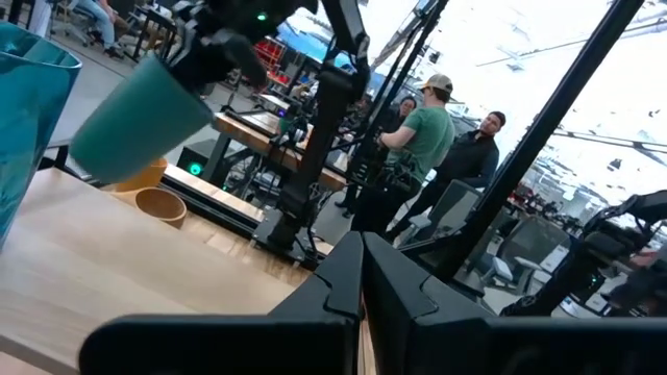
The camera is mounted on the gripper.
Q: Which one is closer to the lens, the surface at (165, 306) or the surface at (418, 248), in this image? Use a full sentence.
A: Between the surface at (165, 306) and the surface at (418, 248), the one closer to the camera is the surface at (165, 306).
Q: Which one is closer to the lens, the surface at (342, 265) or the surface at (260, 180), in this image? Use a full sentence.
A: Between the surface at (342, 265) and the surface at (260, 180), the one closer to the camera is the surface at (342, 265).
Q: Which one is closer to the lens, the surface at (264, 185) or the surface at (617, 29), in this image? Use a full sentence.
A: Between the surface at (264, 185) and the surface at (617, 29), the one closer to the camera is the surface at (617, 29).
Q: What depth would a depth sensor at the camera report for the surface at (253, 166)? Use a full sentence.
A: The surface at (253, 166) has a depth from the camera of 285.1 cm.
